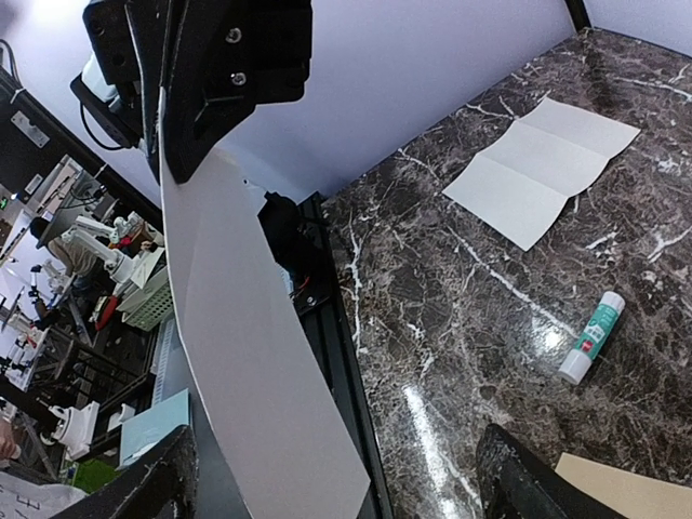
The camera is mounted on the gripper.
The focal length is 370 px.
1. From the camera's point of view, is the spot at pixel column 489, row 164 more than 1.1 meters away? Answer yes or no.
No.
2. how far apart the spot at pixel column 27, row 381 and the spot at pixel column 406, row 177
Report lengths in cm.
331.4
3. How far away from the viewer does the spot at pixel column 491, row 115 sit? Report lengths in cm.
57.3
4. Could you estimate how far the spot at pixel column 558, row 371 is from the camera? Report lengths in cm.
28.8
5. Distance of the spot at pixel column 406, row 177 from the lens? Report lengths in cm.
61.5
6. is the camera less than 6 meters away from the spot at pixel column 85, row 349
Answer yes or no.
Yes.
